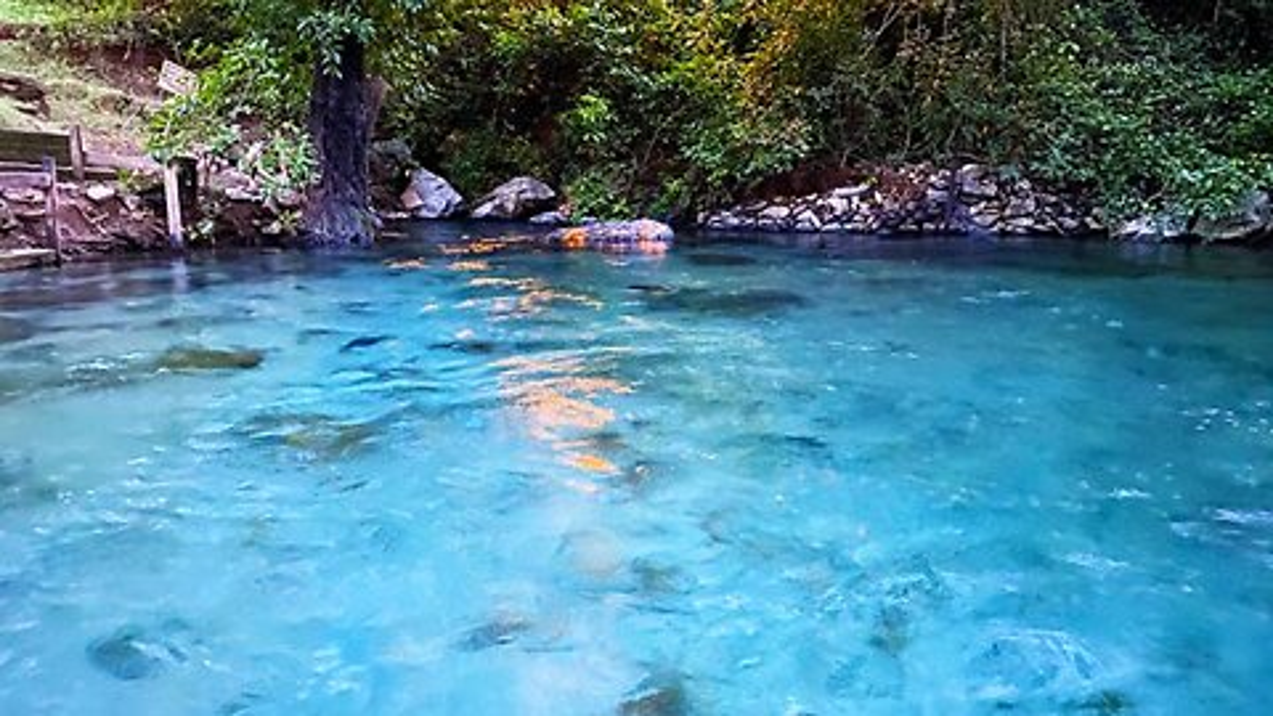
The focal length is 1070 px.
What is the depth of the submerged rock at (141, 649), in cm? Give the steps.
Edges: (97, 668), (168, 636)
Actual size ~ 18.5 cm
Size in pixels = sqrt((168 - 97)**2 + (668 - 636)**2) = 78 px
Depth = focal length * actual size / size in pixels = 1070 * 18.5 / 78 = 253.8 cm
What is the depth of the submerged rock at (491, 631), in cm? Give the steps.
Edges: (460, 641), (530, 627)
Actual size ~ 18.0 cm
Size in pixels = sqrt((530 - 460)**2 + (641 - 627)**2) = 71 px
Depth = focal length * actual size / size in pixels = 1070 * 18.0 / 71 = 271.3 cm
